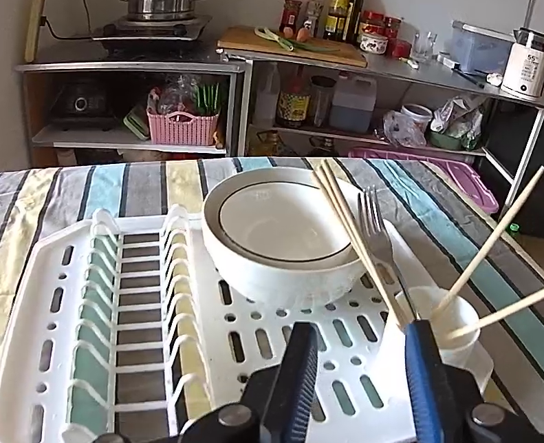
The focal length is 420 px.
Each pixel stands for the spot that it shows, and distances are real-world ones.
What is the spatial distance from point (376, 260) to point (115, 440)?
0.25 metres

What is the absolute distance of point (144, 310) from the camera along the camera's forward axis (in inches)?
13.73

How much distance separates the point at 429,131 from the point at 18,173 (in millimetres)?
1467

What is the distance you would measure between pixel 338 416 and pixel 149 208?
32.0cm

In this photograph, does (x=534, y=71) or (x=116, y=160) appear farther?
(x=116, y=160)

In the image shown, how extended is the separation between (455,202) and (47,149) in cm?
135.9

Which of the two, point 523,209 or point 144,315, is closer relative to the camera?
point 144,315

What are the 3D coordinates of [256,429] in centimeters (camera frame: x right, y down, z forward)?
(-0.5, 4.2, 7.9)

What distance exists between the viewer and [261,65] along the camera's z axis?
1.44 m

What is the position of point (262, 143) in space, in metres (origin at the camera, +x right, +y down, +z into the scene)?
(-0.041, -0.297, 1.614)

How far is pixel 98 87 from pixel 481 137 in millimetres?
1505

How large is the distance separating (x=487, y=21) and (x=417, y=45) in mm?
372

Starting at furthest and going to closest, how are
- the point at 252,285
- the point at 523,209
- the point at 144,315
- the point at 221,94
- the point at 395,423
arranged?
the point at 523,209 → the point at 221,94 → the point at 144,315 → the point at 252,285 → the point at 395,423

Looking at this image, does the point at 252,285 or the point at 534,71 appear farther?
the point at 534,71

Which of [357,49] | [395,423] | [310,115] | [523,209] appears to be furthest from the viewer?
[523,209]

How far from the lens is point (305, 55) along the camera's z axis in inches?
44.48

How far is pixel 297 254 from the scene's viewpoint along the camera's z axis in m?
0.36

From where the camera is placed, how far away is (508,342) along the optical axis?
0.35 meters

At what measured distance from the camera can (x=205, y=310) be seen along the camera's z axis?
1.166ft

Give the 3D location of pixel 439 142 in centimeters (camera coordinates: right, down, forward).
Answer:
(65.3, -31.5, 156.4)

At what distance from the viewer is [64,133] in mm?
1290

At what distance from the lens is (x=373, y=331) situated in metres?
0.35

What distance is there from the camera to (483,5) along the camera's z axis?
139.7 cm
